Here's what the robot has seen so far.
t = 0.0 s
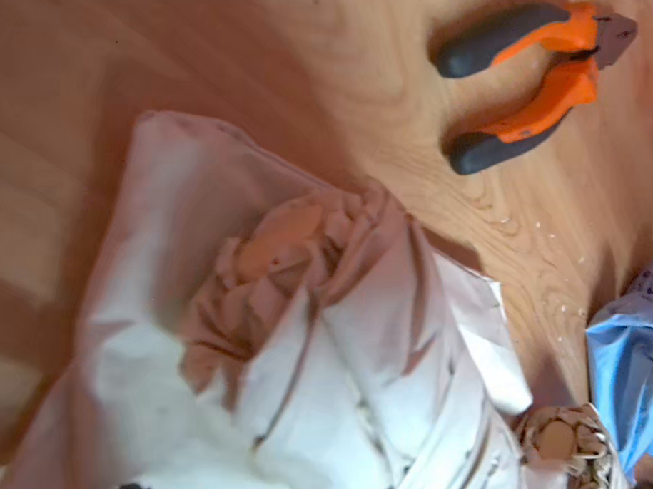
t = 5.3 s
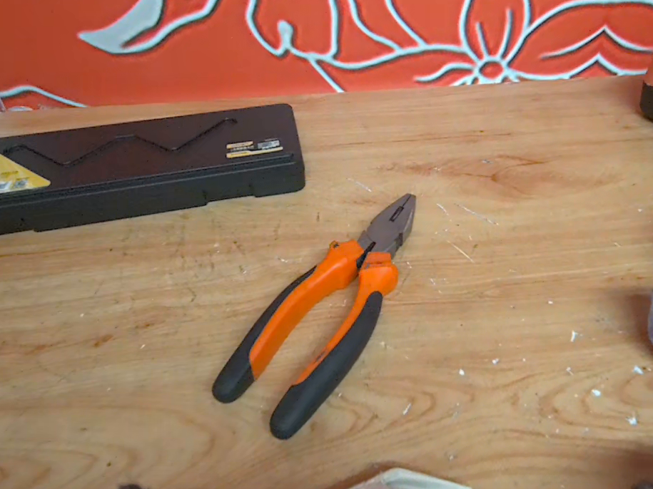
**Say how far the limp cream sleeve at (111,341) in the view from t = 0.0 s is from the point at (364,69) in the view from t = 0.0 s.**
10 cm

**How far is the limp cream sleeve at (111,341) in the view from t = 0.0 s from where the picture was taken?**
11 cm

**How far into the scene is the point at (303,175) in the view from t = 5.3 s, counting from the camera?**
35 cm

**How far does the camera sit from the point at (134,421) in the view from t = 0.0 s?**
11 cm

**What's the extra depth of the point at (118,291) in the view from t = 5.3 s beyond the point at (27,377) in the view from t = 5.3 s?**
4 cm

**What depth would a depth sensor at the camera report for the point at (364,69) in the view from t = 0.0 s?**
15 cm

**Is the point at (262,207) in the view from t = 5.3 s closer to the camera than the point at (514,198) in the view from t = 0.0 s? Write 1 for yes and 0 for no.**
0

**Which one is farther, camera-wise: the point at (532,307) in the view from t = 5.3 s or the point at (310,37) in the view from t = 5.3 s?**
the point at (310,37) in the view from t = 5.3 s

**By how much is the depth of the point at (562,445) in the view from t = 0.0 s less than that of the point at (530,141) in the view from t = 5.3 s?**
15 cm

